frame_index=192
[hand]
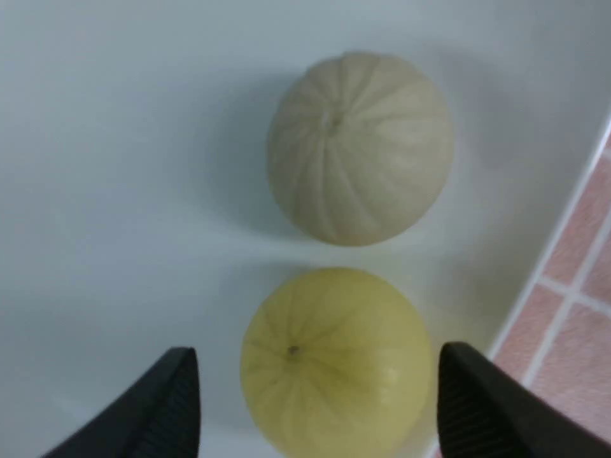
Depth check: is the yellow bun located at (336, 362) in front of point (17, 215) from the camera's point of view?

Yes

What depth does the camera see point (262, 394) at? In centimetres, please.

15.3

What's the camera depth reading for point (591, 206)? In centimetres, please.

18.0

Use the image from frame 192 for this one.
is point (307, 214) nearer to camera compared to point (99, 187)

Yes

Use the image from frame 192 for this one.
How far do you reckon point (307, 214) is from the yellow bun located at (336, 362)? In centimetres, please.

4.0

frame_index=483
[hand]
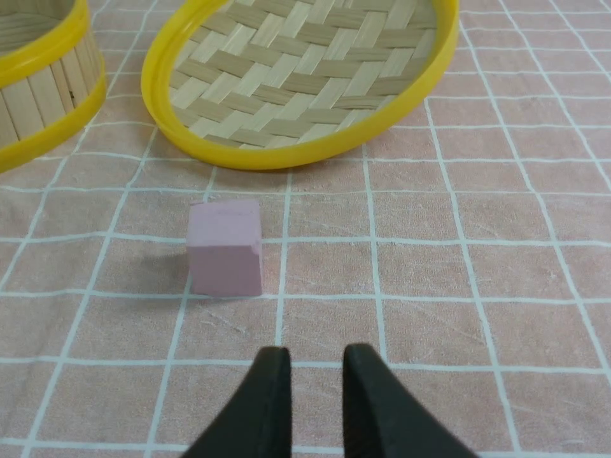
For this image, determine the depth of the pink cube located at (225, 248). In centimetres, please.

27.1

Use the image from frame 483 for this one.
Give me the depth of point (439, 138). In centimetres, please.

40.3

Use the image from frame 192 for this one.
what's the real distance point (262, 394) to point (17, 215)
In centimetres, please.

13.2

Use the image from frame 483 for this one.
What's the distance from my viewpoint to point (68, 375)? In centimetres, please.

26.0

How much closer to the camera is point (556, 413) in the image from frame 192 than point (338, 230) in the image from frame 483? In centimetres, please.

24.5

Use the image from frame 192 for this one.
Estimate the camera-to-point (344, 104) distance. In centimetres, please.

15.2

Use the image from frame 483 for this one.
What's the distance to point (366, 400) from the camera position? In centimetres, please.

9.0

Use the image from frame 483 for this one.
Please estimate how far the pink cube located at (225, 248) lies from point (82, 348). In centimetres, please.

8.3

